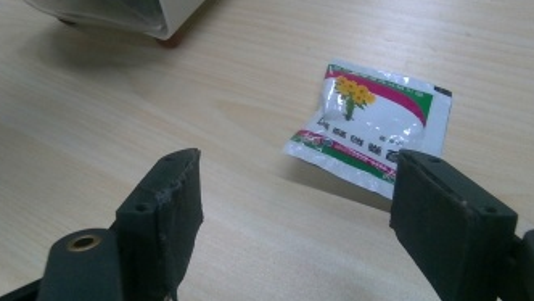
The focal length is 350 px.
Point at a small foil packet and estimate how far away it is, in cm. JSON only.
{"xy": [382, 113], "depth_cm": 17.7}
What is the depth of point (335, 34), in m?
0.230
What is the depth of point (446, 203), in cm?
7.5
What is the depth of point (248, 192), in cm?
16.4
